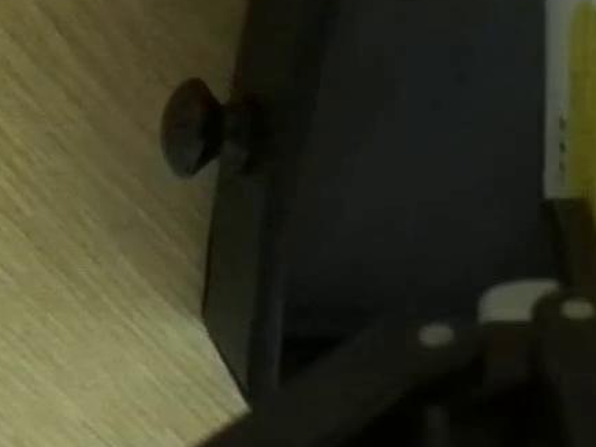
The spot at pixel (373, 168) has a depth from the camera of 293 mm.
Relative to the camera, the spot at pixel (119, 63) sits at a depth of 267 mm.
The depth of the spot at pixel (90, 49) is 264 mm.
